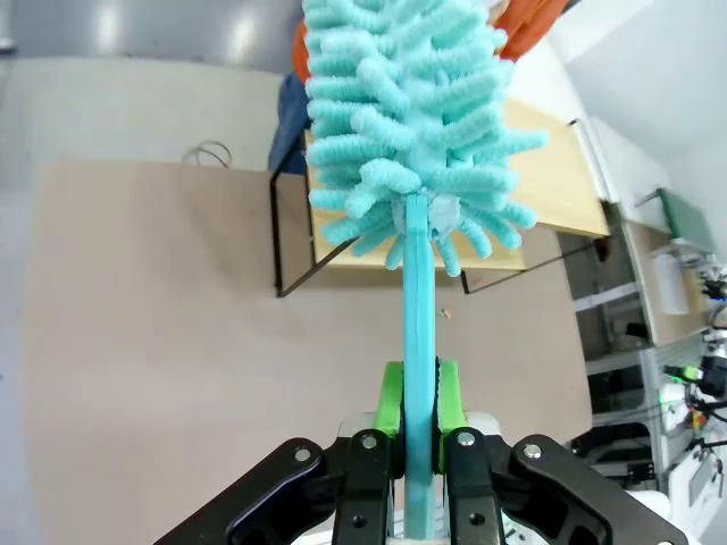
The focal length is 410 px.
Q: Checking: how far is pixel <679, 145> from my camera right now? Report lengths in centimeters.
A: 237.8 centimeters
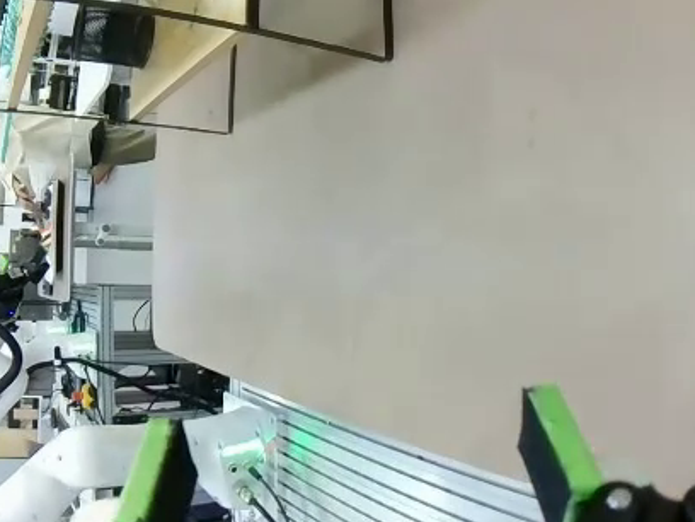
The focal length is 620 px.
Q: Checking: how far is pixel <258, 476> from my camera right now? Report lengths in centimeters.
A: 107.1 centimeters
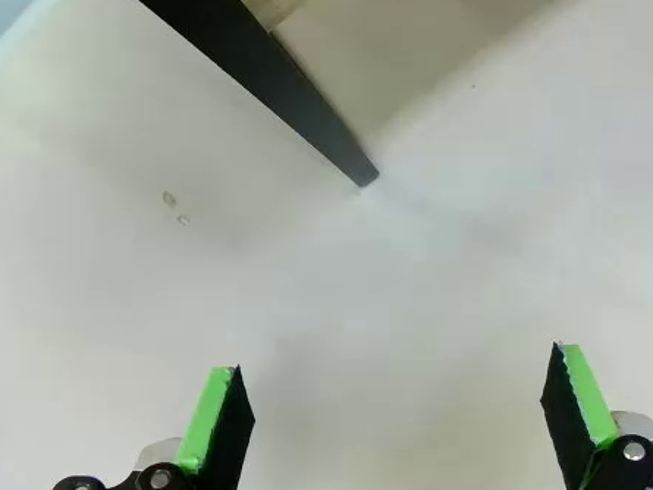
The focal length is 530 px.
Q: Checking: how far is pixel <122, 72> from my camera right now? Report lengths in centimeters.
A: 27.3 centimeters
